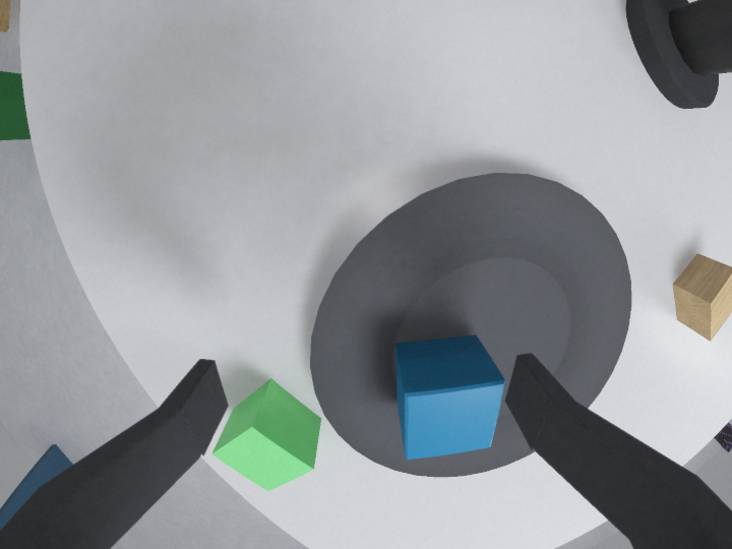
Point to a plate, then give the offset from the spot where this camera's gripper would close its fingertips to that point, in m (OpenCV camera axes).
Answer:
[471, 282], offset (0.050, -0.036, 0.041)

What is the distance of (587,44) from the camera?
0.356ft

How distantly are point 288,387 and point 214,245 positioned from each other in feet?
0.286

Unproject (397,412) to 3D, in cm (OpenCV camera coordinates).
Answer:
(1.7, 7.6, 16.4)

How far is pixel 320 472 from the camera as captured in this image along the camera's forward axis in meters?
0.191

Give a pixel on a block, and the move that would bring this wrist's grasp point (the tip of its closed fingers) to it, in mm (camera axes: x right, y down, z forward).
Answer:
(446, 395), offset (31, 7, 9)

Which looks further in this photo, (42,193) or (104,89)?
(42,193)

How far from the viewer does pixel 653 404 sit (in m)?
0.189

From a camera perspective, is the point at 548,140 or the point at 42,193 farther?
the point at 42,193

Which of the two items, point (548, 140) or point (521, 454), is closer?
point (548, 140)

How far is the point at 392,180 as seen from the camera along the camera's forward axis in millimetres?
134

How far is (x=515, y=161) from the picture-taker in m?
0.131

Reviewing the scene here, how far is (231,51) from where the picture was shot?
0.370 ft

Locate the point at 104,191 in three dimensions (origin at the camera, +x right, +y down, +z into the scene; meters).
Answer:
(-0.146, -0.046, 0.130)

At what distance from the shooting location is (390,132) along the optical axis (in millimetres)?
127

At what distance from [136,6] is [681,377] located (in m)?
0.503

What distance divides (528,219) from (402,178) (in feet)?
0.196

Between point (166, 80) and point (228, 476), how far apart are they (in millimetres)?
267

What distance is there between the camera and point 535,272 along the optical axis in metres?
0.144
